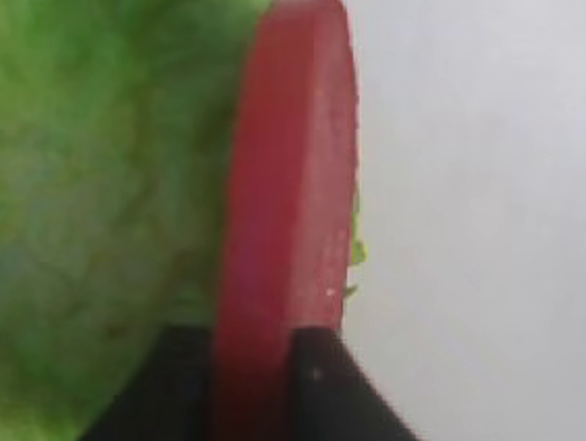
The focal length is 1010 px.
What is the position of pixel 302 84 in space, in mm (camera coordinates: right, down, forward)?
(1, -15, 114)

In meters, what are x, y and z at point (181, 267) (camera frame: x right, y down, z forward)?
(-0.020, 0.008, 0.179)

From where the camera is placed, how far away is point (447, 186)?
0.659 ft

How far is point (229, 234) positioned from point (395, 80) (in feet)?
0.318

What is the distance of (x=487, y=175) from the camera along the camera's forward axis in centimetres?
20.1

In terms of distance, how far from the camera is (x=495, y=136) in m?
0.200

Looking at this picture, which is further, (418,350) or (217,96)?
(418,350)

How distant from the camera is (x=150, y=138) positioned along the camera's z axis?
0.568ft

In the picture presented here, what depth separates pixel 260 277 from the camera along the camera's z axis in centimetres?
10.5

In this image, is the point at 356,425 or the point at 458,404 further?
the point at 458,404

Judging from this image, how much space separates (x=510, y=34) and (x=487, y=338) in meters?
0.061

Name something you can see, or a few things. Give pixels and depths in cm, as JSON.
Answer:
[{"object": "red tomato slice", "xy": [285, 229], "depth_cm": 10.6}]

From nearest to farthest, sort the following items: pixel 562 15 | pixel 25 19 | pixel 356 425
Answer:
pixel 356 425, pixel 25 19, pixel 562 15

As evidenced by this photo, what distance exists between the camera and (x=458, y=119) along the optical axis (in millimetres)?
198

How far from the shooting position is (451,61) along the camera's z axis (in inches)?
7.71

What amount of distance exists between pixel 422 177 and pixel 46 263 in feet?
0.244

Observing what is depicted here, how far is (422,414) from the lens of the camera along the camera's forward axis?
21.1cm

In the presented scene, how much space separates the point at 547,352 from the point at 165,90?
0.097 meters
